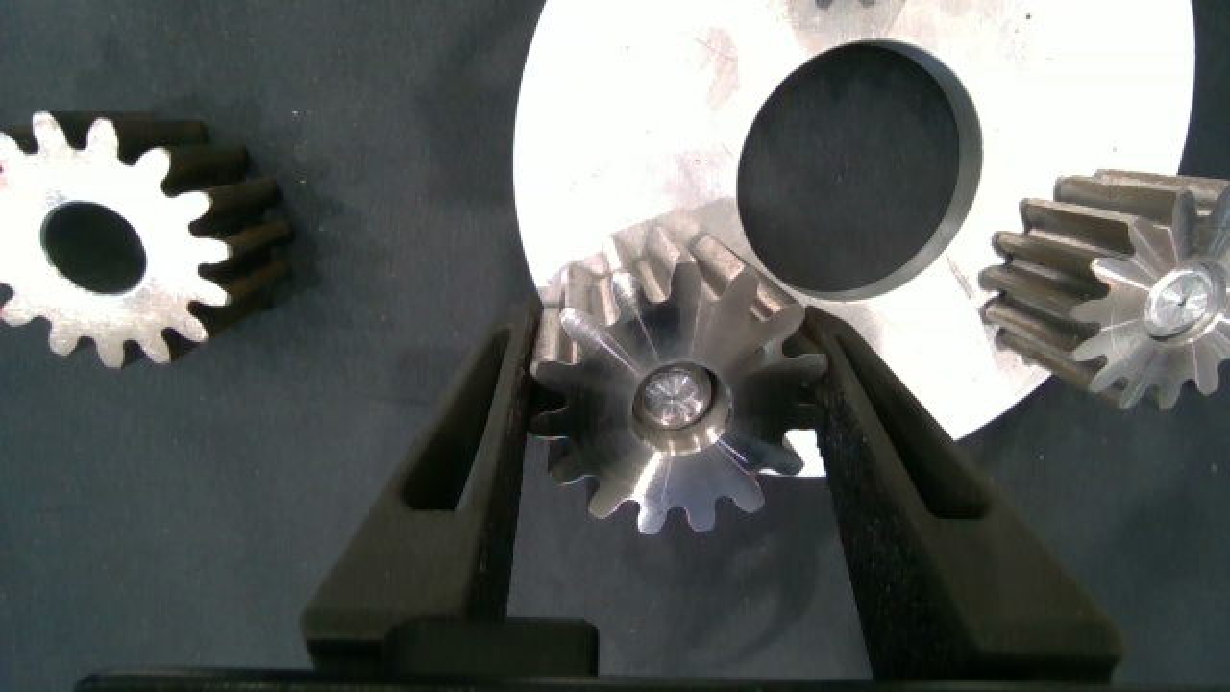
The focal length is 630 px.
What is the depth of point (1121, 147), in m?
0.130
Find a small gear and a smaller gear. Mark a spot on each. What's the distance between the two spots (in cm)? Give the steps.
Small gear: at (139, 233), depth: about 9.8 cm
Smaller gear: at (1107, 310), depth: about 11.0 cm
Gap in the image plane: about 16.4 cm
Depth gap = 11.0 - 9.8 = 1.2 cm
Total distance = sqrt(gap in the image plane^2 + depth gap^2) = sqrt(16.4^2 + 1.2^2) = 16.4 cm
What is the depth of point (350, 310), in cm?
13.0
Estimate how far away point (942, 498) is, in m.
0.085
